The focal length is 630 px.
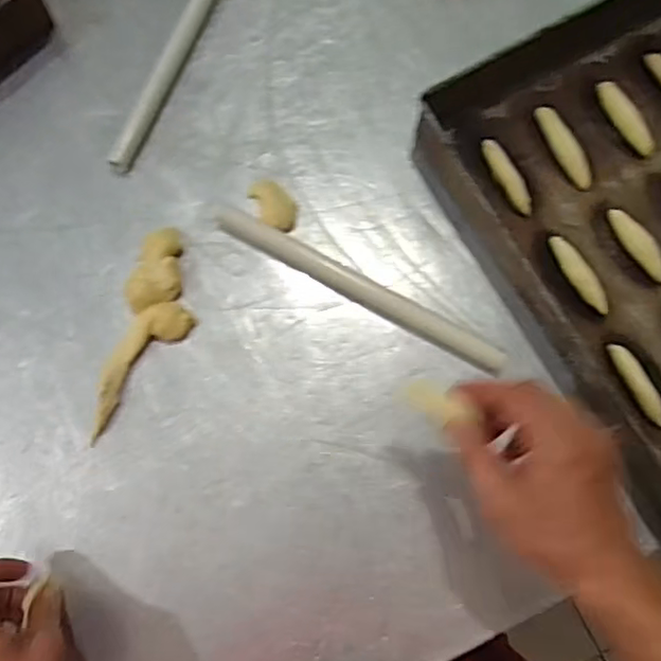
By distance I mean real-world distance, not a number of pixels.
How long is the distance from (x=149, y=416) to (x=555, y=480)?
1.124 ft

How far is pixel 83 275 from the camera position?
22.98 inches

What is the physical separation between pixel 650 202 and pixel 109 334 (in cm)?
51.1

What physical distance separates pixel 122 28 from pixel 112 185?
6.70 inches

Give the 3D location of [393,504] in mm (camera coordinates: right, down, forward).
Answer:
(55, 153, 549)

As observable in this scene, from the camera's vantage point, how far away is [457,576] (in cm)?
53.3

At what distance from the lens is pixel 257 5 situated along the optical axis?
654 millimetres

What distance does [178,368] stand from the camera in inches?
22.32

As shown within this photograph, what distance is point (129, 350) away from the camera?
55.7 cm

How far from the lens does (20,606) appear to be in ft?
1.587

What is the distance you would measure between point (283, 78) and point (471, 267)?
26.4 centimetres

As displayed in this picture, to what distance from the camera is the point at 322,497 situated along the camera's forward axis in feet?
1.793

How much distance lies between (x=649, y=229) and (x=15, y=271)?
0.585m

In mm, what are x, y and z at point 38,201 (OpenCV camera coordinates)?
(-280, -123, 603)

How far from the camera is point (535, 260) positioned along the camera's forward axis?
597 mm

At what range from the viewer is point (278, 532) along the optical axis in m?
0.535

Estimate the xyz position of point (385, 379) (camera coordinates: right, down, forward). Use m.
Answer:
(0.048, 0.045, 0.569)

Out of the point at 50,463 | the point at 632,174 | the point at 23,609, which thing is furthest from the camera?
the point at 632,174

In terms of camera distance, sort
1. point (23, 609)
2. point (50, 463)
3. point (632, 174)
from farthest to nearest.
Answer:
point (632, 174) > point (50, 463) > point (23, 609)

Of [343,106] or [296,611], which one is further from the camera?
[343,106]

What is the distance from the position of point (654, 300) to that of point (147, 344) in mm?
455

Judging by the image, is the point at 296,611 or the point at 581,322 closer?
the point at 296,611
